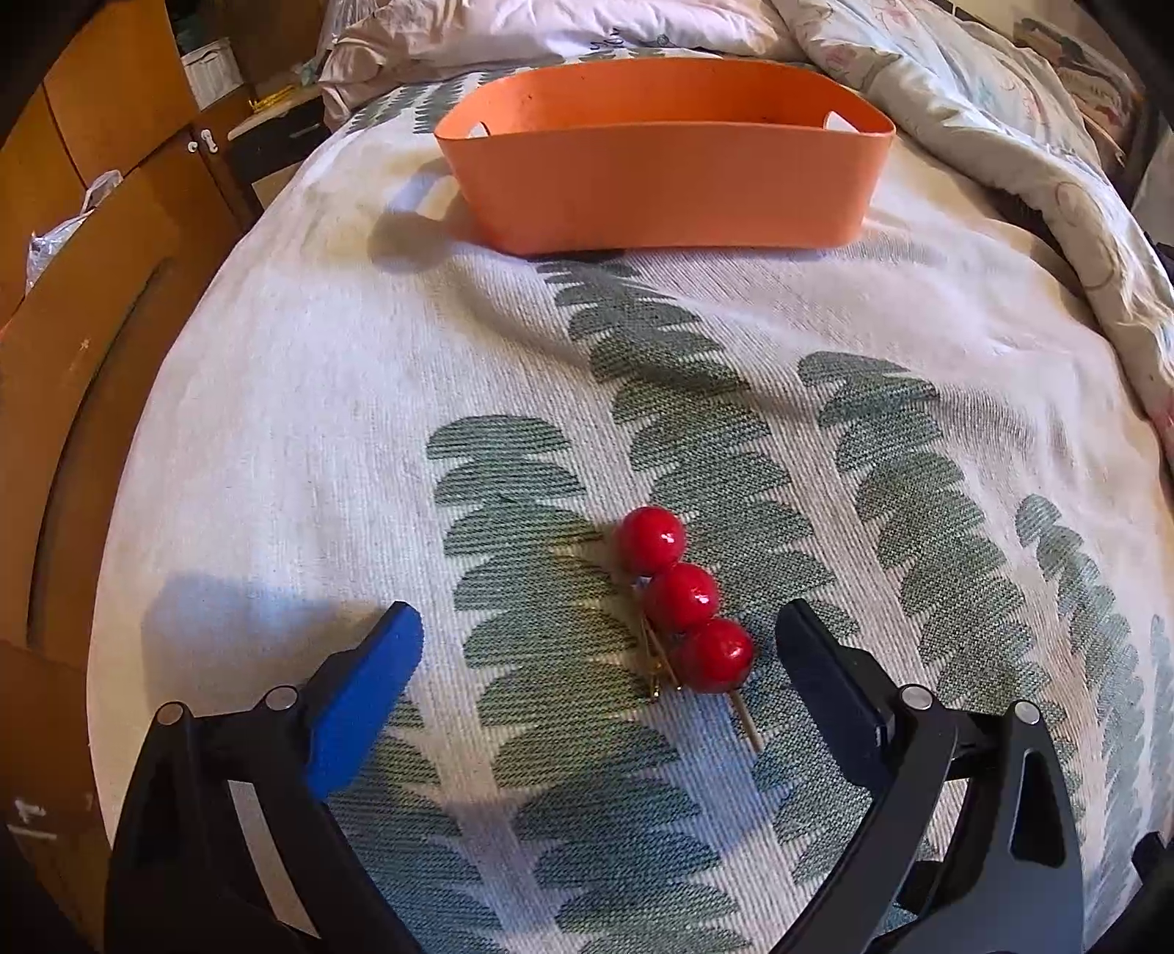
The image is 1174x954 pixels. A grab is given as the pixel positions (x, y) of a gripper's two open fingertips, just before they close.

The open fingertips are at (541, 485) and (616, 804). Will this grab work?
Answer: No

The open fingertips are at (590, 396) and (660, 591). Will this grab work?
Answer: No

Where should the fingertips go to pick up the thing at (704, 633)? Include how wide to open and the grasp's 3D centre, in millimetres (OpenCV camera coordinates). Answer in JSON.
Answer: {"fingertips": [[635, 495], [721, 716]], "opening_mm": 66, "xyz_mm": [23, 33, 115]}

